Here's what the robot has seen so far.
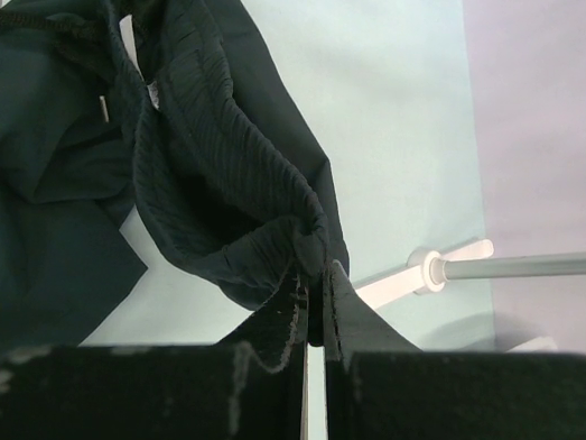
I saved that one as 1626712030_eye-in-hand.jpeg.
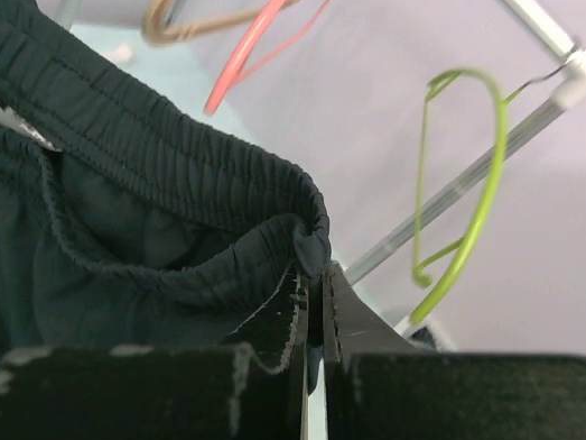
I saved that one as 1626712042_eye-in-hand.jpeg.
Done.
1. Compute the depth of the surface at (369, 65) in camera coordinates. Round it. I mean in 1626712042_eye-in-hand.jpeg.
About 76 centimetres
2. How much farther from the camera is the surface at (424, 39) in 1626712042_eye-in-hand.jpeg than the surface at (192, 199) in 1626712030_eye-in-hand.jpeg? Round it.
48 centimetres
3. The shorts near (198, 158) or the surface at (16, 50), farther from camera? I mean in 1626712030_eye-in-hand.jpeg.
The surface at (16, 50)
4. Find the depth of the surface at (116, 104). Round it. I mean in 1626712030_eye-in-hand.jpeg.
About 29 centimetres
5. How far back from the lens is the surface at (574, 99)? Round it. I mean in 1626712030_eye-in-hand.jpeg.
About 64 centimetres
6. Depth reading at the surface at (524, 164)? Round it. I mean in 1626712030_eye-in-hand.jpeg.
About 70 centimetres
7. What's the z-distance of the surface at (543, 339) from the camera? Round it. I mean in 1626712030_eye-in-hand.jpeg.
About 66 centimetres
